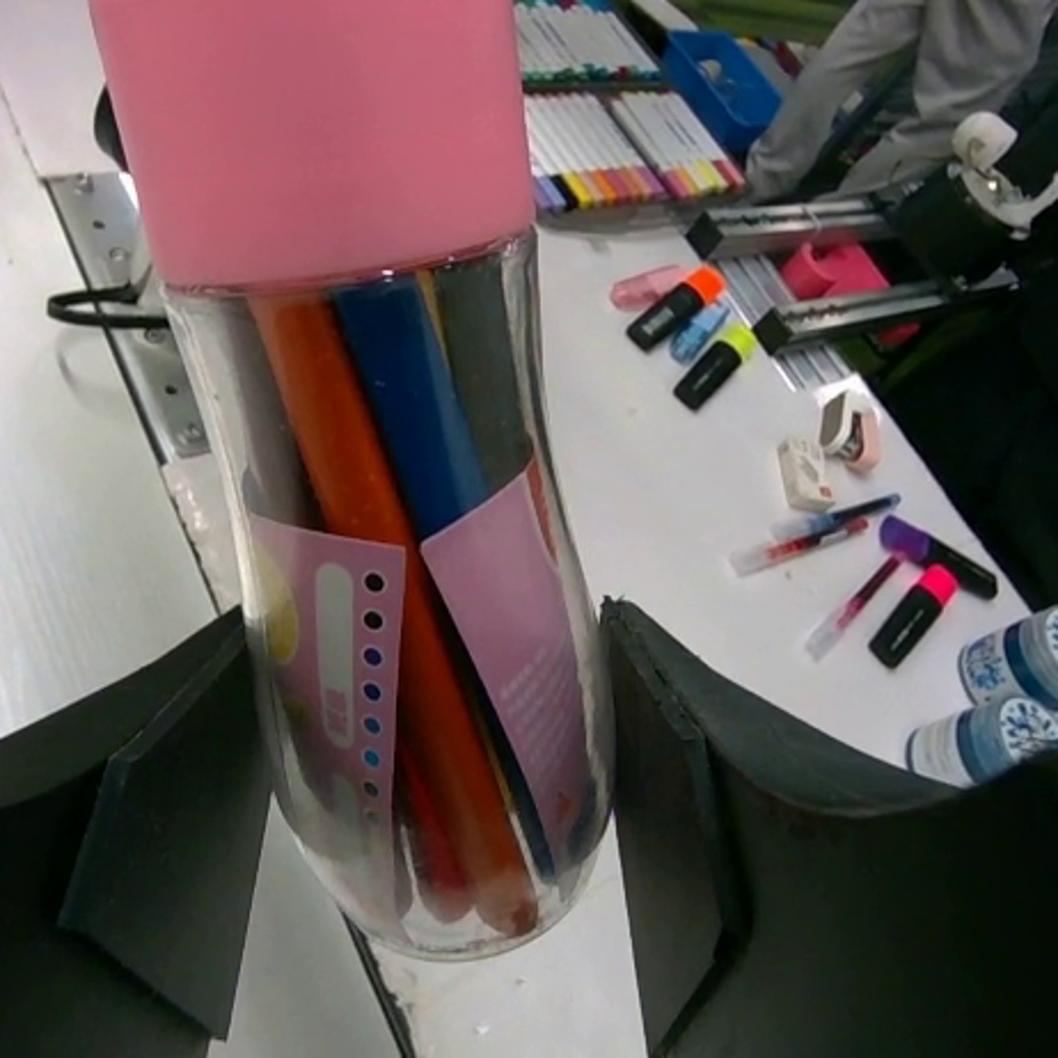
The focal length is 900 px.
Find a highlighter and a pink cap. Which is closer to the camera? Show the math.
Highlighter: at (701, 285), depth ≈ 71.5 cm
Pink cap: at (324, 117), depth ≈ 7.8 cm
Comparison: 7.8 < 71.5
Answer: pink cap
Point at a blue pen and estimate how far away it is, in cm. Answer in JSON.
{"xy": [690, 337], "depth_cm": 70.0}
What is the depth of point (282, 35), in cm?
7.5
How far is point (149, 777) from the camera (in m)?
0.09
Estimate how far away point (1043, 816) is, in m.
0.04
